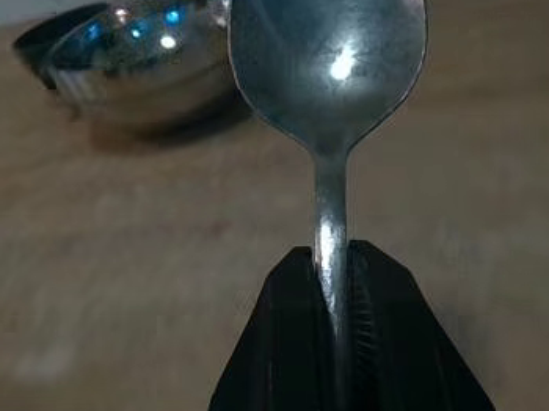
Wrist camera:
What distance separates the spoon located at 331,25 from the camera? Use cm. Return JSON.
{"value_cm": 11.9}
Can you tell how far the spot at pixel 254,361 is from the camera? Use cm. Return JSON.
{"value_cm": 7.7}
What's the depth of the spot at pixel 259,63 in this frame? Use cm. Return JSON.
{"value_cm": 12.4}
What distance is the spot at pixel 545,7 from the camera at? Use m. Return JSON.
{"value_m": 0.417}
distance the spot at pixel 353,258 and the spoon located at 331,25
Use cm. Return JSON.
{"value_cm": 4.5}
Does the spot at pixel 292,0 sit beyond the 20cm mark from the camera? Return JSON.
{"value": false}
